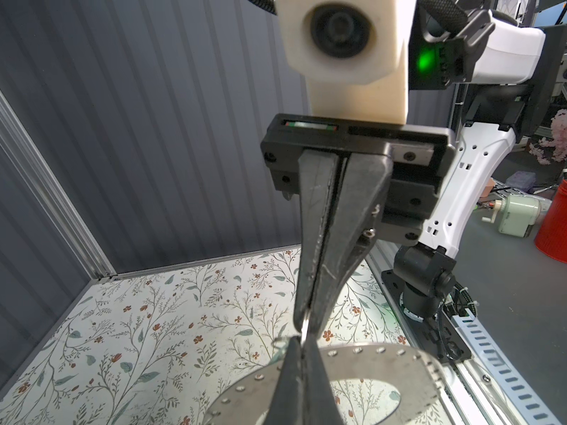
**Question:** Range to the surface at (x=37, y=131) in mm? Leave out the unit.
**Answer:** 559

**Question:** How far is the surface at (x=128, y=39) from where the picture was taken in mm? Leave out the unit.
**Answer:** 487

**Question:** quick check: the surface at (x=100, y=356) or the surface at (x=435, y=263) closer to cam?
**Answer:** surface at (x=435, y=263)

